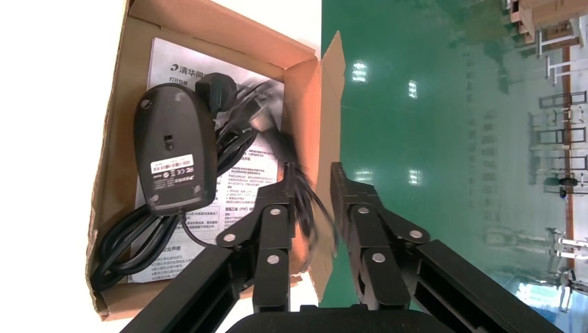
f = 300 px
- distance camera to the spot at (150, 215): 25.6 centimetres
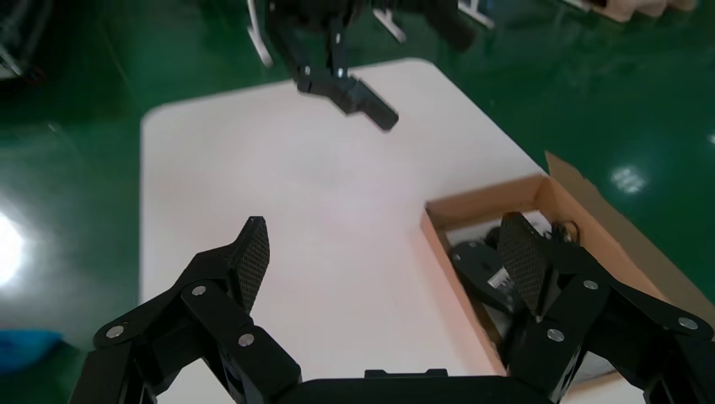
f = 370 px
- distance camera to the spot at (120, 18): 284.7 centimetres
